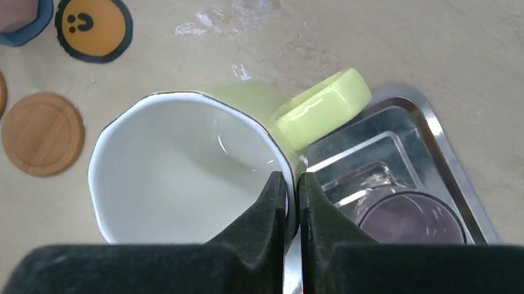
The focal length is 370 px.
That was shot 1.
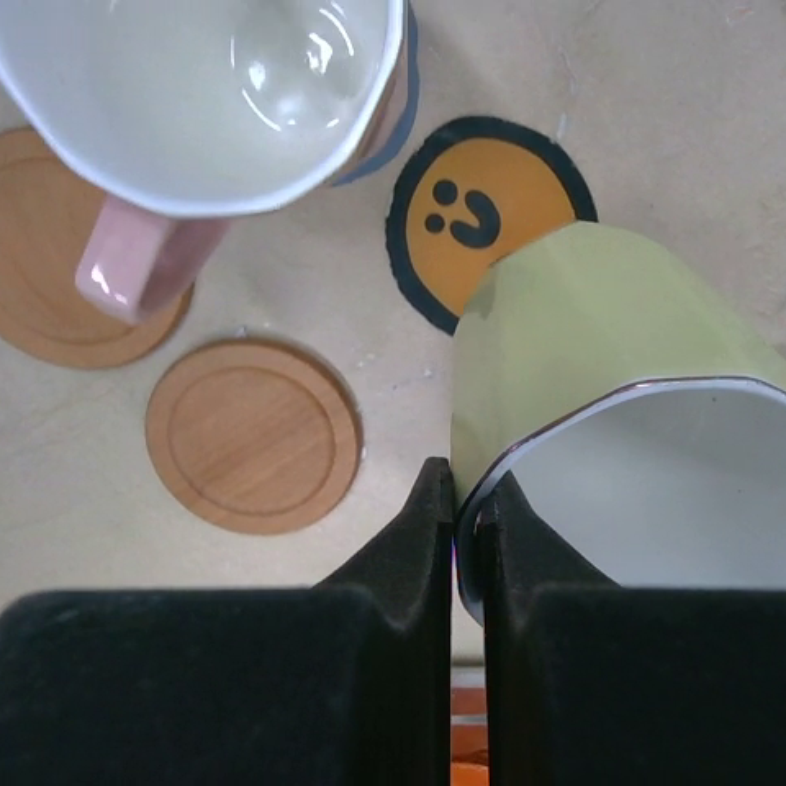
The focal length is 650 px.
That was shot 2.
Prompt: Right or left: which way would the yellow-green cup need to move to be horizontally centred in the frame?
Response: Left

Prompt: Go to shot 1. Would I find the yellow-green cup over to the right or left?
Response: Left

